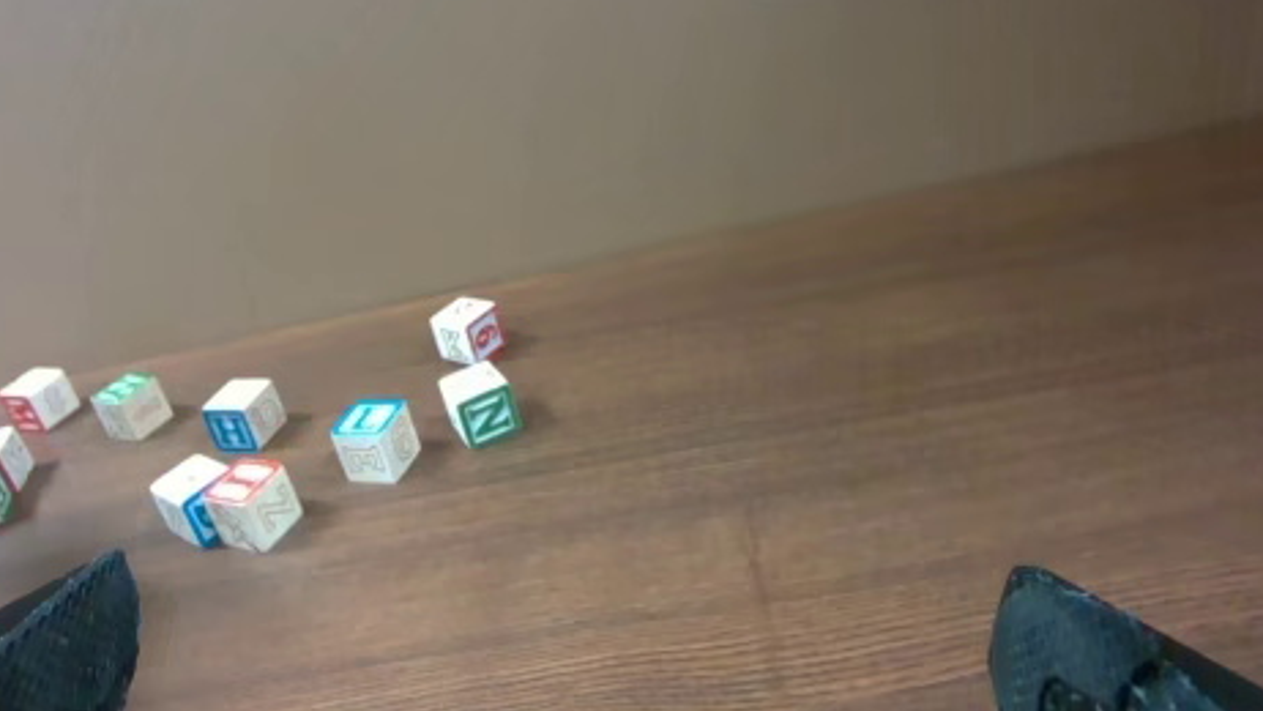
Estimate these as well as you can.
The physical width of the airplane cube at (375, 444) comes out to 3.8 centimetres.
